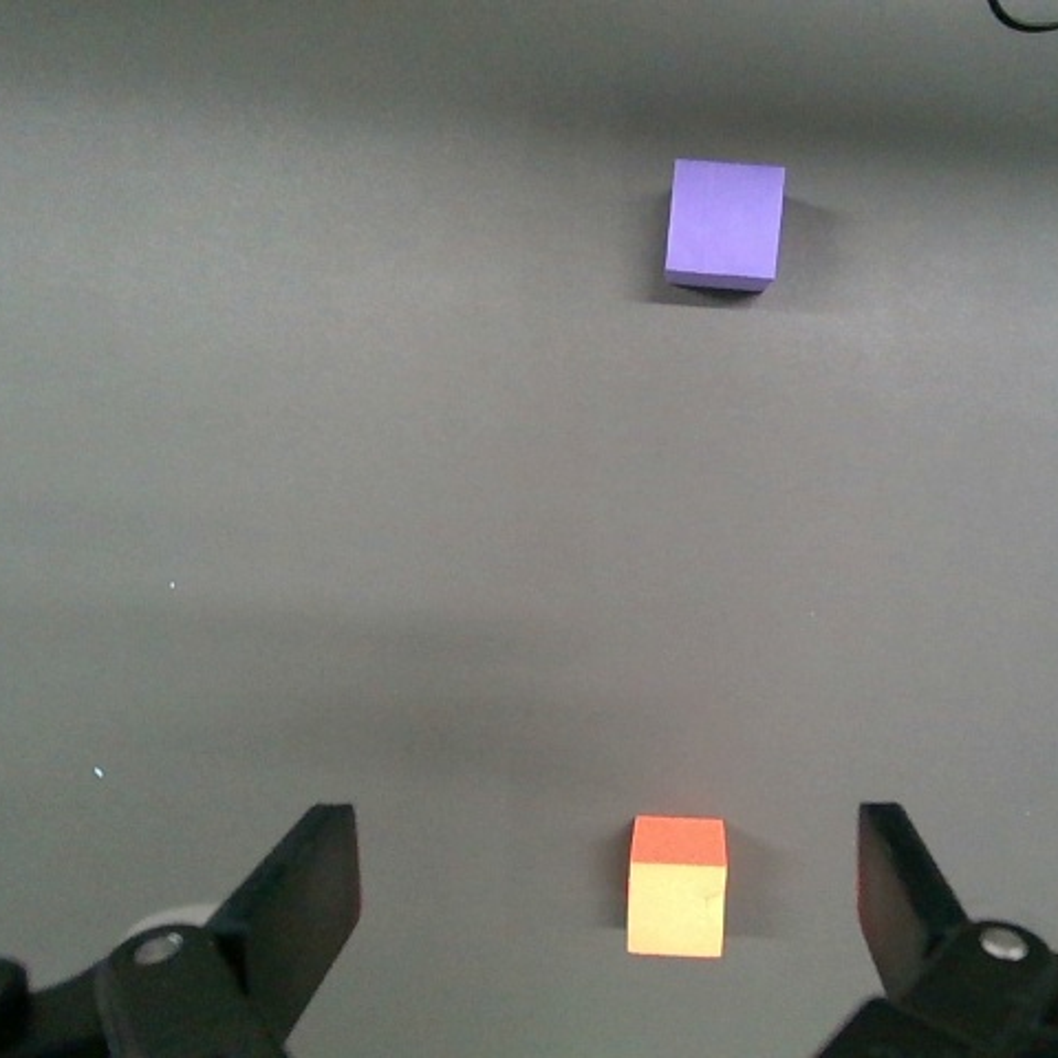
In a Cartesian frame with y pointing up over the image, would subtracting the y of the orange block at (x=677, y=887) from the y of the purple block at (x=728, y=221) give a negative or positive number?
=> Positive
If y counts upward from the bottom of the image, does max(y of the purple block at (x=728, y=221), y of the orange block at (x=677, y=887)) equal the y of the purple block at (x=728, y=221)?
=> Yes
